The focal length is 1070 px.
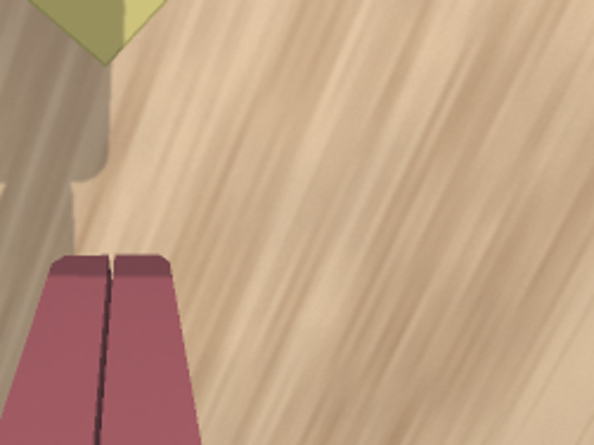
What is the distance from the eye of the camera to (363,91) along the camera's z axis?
0.26 metres

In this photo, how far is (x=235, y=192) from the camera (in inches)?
10.36

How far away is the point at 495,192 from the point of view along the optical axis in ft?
0.90

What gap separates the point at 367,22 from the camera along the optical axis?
0.821ft

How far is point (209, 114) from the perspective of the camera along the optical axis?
25.3cm

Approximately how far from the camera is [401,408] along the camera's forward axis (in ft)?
0.98

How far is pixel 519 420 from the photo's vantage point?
0.30 meters

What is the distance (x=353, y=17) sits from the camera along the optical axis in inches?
9.81

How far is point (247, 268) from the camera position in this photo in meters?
0.27
